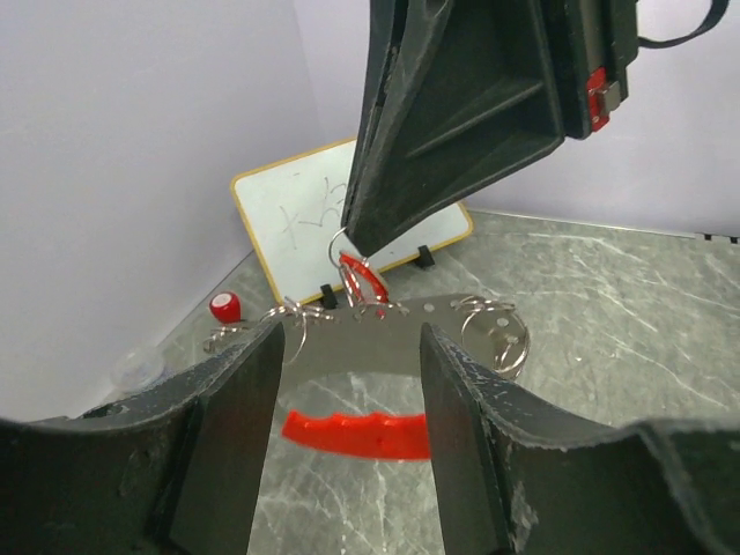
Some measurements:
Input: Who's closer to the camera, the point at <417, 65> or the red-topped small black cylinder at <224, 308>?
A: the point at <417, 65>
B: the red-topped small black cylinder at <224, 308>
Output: A: the point at <417, 65>
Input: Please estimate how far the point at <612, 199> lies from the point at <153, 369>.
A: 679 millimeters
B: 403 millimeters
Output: A: 679 millimeters
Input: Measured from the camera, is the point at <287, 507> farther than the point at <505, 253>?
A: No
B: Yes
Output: A: No
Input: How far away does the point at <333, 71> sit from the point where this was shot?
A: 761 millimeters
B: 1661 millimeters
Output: A: 761 millimeters
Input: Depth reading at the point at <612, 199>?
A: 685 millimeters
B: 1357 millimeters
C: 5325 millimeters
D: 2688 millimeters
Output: A: 685 millimeters
